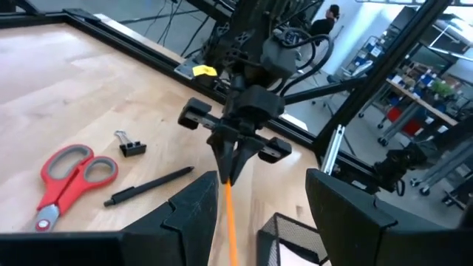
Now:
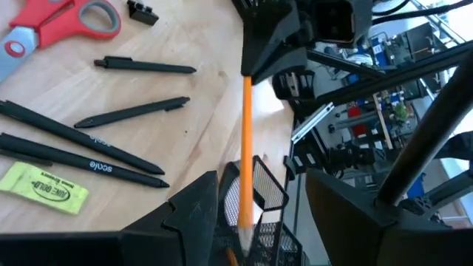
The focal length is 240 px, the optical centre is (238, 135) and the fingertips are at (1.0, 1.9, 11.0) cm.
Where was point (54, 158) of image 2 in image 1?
out of view
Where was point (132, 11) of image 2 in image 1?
[125, 151]
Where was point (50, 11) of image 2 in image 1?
[63, 185]
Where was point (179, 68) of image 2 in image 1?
[178, 173]
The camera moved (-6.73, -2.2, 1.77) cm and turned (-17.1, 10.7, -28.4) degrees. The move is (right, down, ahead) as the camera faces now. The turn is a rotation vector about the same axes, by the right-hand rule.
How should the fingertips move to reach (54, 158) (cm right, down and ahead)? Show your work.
In image 1: out of view, so can't triangulate
Estimated depth ≈ 16.9 cm
Right of the camera ≈ -13.1 cm
Down from the camera ≈ 1.7 cm
From the fingertips = (right, down, depth) - fingertips = (-13.1, 1.7, 16.9) - (1.0, 1.9, 11.0) = (-14.1, -0.2, 5.9) cm
Between the fingers? no
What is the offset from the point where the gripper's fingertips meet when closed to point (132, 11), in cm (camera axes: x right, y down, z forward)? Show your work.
In image 1: (125, 151)
Lens distortion: small
With the camera's turn undone = (125, 151) rotated by (17.1, -10.7, 28.4) degrees = (83, -1)
Shift in x = 83 - 132 = -49 px
Pixels from centre = 83 - 238 = -155 px
Depth = (focal length * move right - pixels from centre * move ahead) / shift = (240 * (-6.73) - (-155) * 1.77) / (-49) = (-1615.2 - (-274.35)) / (-49) = -1340.85 / (-49) = 27.4 cm
Right of the camera ≈ -12.2 cm
Down from the camera ≈ -14.3 cm
From the fingertips = (right, down, depth) - fingertips = (-12.2, -14.3, 27.4) - (1.0, 1.9, 11.0) = (-13.2, -16.2, 16.4) cm
Between the fingers? no
